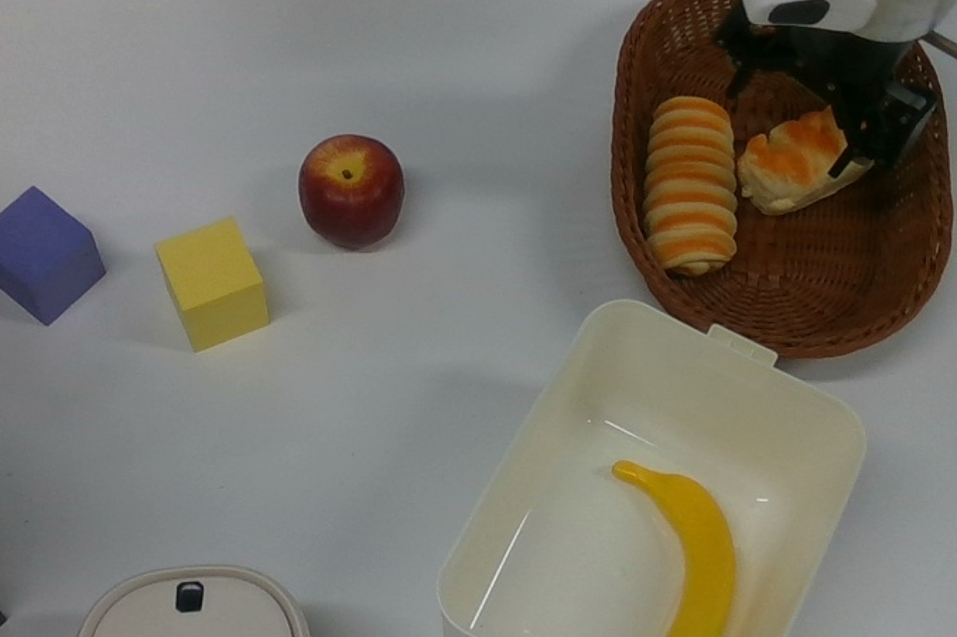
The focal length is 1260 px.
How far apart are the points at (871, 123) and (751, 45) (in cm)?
9.8
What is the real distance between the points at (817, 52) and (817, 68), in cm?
1.2
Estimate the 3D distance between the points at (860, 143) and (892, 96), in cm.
4.8
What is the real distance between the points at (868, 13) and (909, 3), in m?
0.022
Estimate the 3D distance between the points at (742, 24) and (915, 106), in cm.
12.6
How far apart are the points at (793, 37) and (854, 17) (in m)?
0.073
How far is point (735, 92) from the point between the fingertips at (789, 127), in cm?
4.7
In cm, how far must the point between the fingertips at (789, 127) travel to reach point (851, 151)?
6.0
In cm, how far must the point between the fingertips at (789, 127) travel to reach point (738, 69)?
6.2
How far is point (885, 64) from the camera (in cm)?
77.9
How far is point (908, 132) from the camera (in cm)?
81.9
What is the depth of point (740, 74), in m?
0.892
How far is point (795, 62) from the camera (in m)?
0.829
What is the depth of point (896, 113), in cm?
81.9
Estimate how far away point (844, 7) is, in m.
0.718
